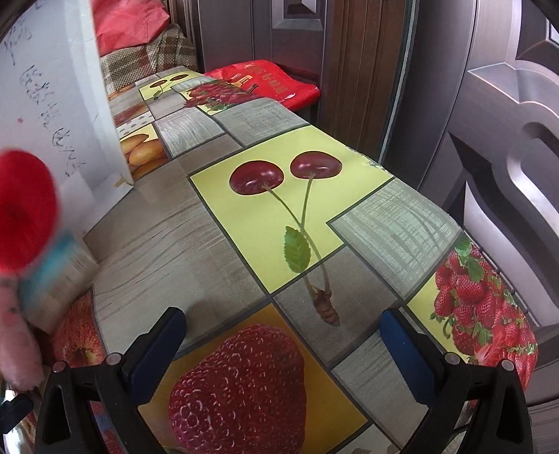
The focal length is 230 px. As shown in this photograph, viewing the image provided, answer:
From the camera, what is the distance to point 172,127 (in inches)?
9.12

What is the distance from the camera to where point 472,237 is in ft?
1.095

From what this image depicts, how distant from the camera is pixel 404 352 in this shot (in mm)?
75

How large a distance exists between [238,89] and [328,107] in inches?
5.89

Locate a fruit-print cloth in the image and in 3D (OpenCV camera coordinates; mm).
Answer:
(285, 183), at (4, -31, 162)

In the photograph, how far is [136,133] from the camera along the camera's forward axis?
0.238 meters

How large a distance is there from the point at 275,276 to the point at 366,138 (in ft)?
0.942

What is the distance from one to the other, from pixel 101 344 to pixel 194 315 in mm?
66

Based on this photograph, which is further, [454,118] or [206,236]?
[454,118]

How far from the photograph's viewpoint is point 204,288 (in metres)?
0.117

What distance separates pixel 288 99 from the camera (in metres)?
0.494

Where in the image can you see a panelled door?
[511,157]

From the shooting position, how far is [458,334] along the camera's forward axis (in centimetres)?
9.0

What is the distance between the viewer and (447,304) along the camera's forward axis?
10.1 cm

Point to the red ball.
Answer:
[18, 214]

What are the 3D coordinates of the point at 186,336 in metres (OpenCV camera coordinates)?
(-0.047, 0.054, 0.101)

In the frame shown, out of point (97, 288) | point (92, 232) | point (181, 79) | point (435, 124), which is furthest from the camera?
point (181, 79)

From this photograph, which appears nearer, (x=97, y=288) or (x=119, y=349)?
(x=119, y=349)

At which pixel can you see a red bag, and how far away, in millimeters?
[262, 78], 552 millimeters

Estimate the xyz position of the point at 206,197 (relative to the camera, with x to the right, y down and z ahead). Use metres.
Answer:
(-0.052, -0.021, 0.159)

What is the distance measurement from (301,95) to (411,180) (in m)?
0.318
